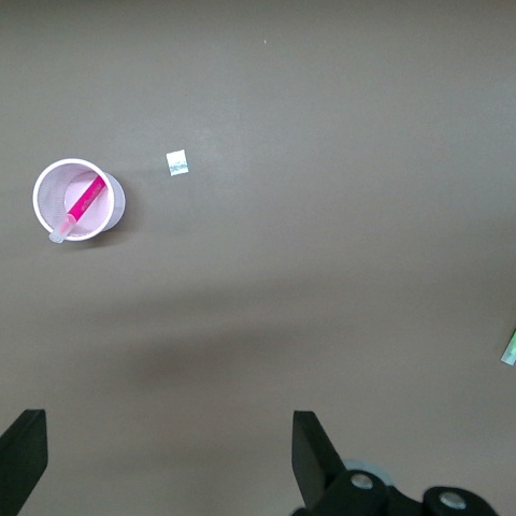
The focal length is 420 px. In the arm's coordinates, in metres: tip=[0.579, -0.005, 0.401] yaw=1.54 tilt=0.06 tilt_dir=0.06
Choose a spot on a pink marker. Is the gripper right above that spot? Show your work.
Pink marker: pixel (76, 212)
Where the gripper would land: (188, 265)
Offset right in the picture ~ -0.122 m
Offset up in the picture ~ 0.075 m
Picture right, in the arm's axes = (cos(yaw), sin(yaw)) = (cos(1.54), sin(1.54)) = (0.031, 1.000)
Picture up, in the arm's axes = (-sin(yaw), cos(yaw)) = (-1.000, 0.031)
Move = offset right * picture right + offset up * picture up = -0.122 * (0.031, 1.000) + 0.075 * (-1.000, 0.031) = (-0.079, -0.120) m
New position = tip + move = (0.579, -0.005) + (-0.079, -0.120) = (0.500, -0.125) m
Length of the move = sqrt((-0.079)**2 + (-0.120)**2) = 0.144 m
Lined up (within 0.02 m)? 0.144 >= 0.02, so no
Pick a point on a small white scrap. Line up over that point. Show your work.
Small white scrap: pixel (176, 160)
Where the gripper would land: (188, 265)
Offset right in the picture ~ -0.013 m
Offset up in the picture ~ 0.138 m
Picture right, in the arm's axes = (cos(yaw), sin(yaw)) = (cos(1.54), sin(1.54)) = (0.031, 1.000)
Picture up, in the arm's axes = (-sin(yaw), cos(yaw)) = (-1.000, 0.031)
Move = offset right * picture right + offset up * picture up = -0.013 * (0.031, 1.000) + 0.138 * (-1.000, 0.031) = (-0.138, -0.009) m
New position = tip + move = (0.579, -0.005) + (-0.138, -0.009) = (0.441, -0.014) m
Length of the move = sqrt((-0.138)**2 + (-0.009)**2) = 0.138 m
Lined up already (within 0.02 m)? 0.138 >= 0.02, so no
